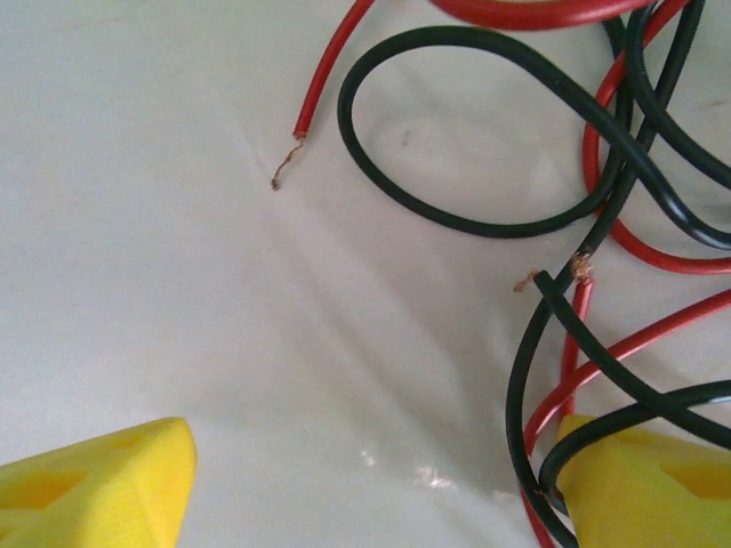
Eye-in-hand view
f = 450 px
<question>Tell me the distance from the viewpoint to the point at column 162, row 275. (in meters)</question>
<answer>approx. 0.124 m</answer>
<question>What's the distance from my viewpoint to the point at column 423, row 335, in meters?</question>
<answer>approx. 0.109 m</answer>
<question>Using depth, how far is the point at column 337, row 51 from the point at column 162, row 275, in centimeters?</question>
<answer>approx. 7.5 cm</answer>
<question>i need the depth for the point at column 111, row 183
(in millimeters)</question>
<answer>approx. 126 mm</answer>
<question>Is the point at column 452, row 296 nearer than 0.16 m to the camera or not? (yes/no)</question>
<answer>yes</answer>
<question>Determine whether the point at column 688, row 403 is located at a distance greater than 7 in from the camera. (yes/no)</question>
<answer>no</answer>
